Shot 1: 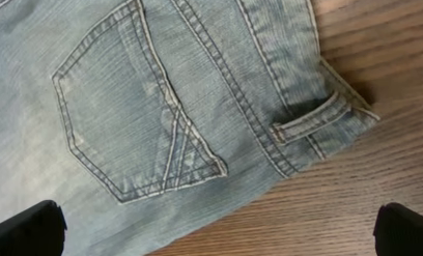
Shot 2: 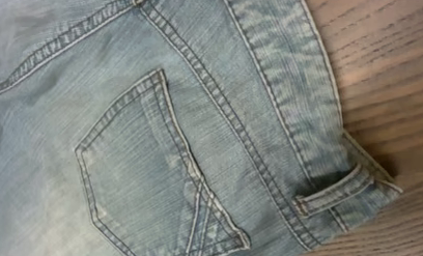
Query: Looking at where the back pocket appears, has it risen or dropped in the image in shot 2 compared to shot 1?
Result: dropped
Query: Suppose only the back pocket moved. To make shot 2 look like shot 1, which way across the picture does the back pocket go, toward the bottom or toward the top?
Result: toward the top
